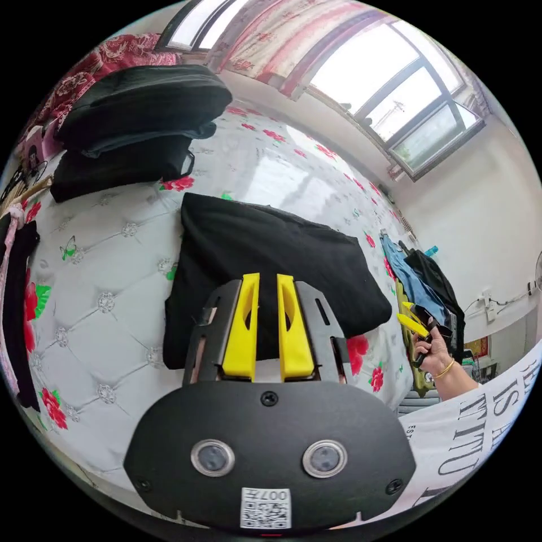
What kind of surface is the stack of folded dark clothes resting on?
The stack is on a white surface patterned with red flowers.

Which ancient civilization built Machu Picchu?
Machu Picchu was built by the Inca civilization.

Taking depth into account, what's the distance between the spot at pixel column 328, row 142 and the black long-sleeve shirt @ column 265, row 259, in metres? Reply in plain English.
Straight line: 1.657 m.

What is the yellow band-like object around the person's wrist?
A bracelet

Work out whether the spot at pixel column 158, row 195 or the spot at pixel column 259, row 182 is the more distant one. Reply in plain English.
The spot at pixel column 259, row 182, it's more distant.

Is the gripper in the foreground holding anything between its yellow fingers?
No, nothing is between them

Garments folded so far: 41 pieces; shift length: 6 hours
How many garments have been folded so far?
41 pieces

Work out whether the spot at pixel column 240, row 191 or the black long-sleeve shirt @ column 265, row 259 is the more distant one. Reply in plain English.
That would be the spot at pixel column 240, row 191.

